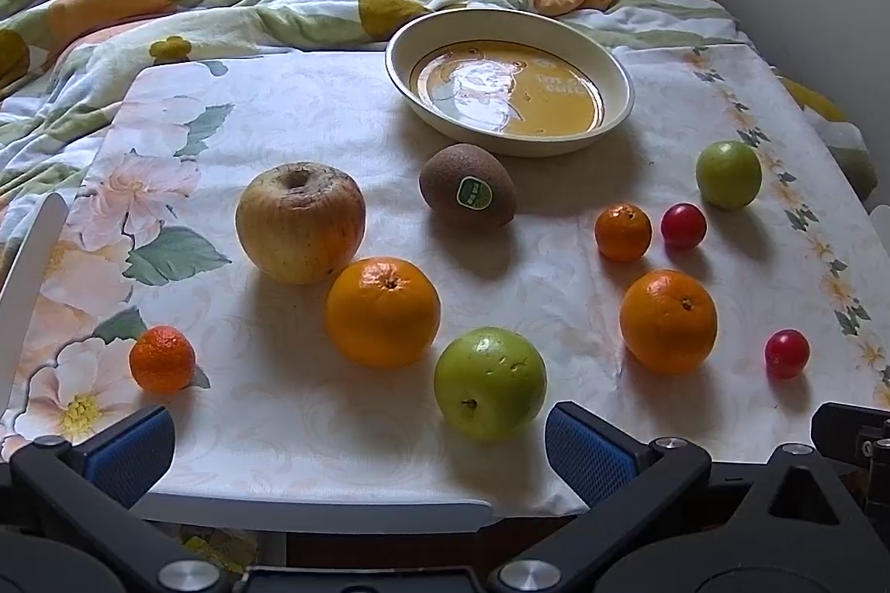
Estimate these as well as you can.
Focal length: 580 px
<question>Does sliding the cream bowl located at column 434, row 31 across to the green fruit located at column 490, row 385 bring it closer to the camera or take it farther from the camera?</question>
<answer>closer</answer>
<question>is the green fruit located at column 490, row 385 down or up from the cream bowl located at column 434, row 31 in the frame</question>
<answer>down</answer>
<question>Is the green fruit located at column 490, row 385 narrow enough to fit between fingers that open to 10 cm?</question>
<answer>Yes.</answer>
